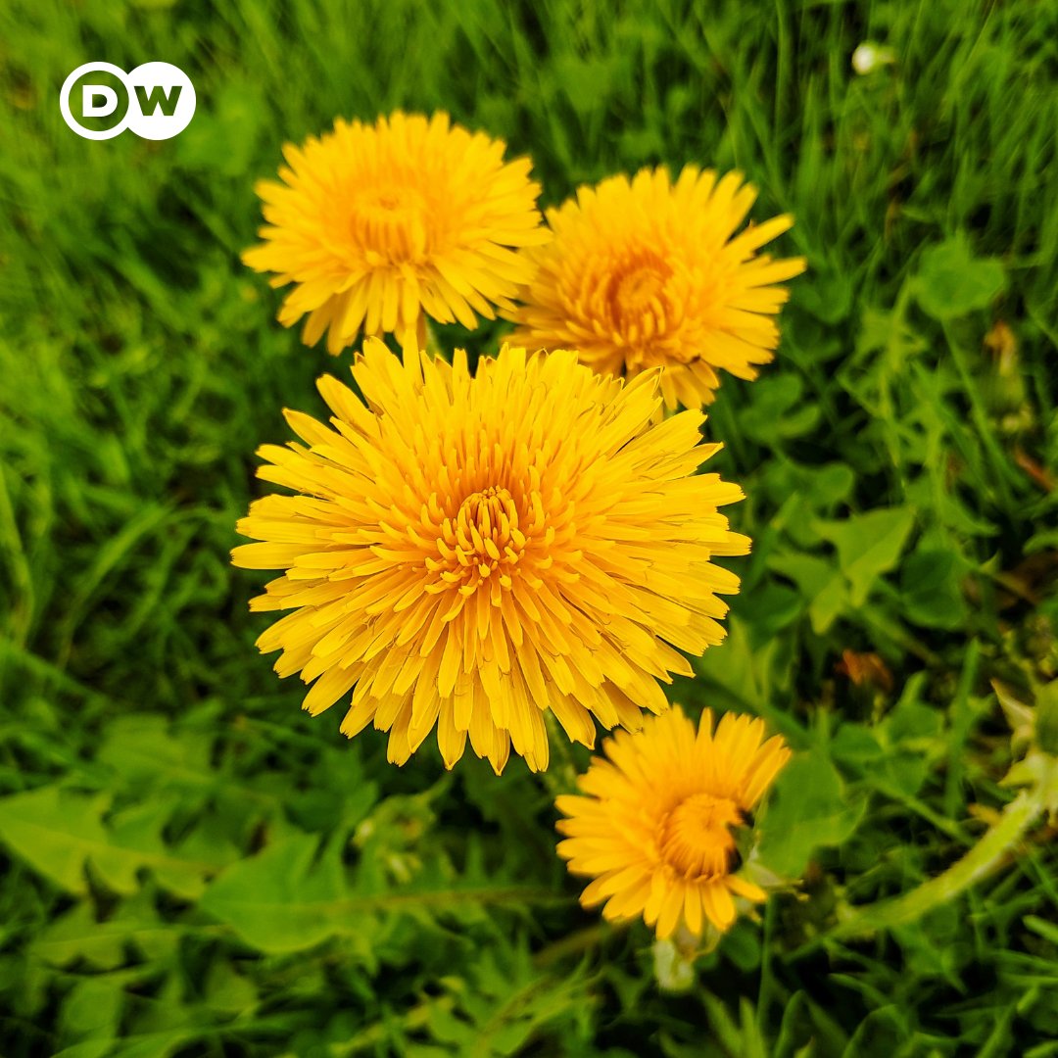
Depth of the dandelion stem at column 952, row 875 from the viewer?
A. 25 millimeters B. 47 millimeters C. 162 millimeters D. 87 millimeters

C

